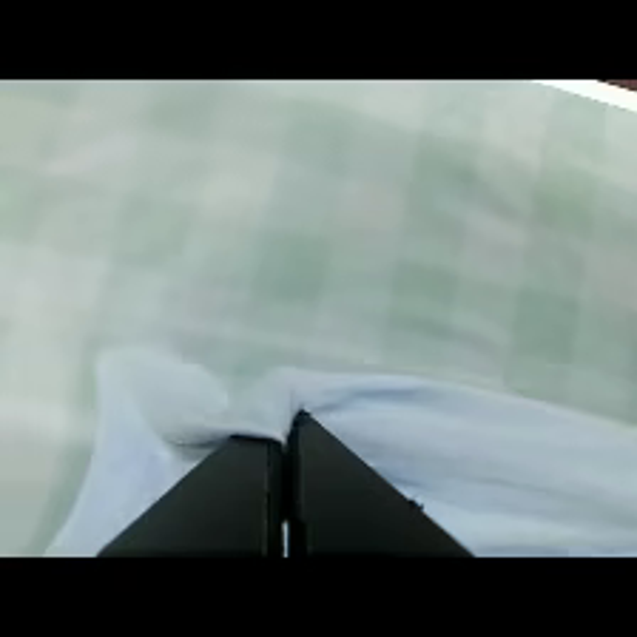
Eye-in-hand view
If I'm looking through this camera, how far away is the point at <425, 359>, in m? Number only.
0.388

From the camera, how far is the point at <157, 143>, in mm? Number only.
373

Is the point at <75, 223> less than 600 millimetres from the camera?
Yes

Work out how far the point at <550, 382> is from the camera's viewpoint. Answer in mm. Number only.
394

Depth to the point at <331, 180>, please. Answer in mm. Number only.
390

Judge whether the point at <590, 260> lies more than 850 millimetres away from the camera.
No

